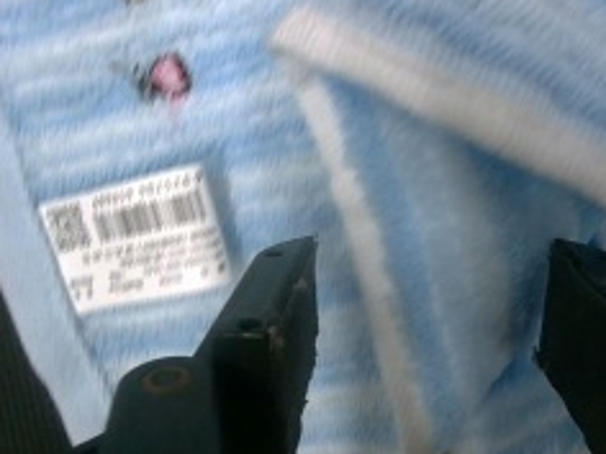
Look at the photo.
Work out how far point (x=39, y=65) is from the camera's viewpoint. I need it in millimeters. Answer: About 145 millimeters.
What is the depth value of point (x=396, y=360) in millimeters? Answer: About 121 millimeters.
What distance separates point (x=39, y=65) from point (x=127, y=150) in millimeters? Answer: About 28 millimeters.
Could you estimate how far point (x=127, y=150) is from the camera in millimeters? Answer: About 143 millimeters.
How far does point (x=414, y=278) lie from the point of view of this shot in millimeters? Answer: About 113 millimeters.
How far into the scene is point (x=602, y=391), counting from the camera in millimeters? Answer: About 75 millimeters.
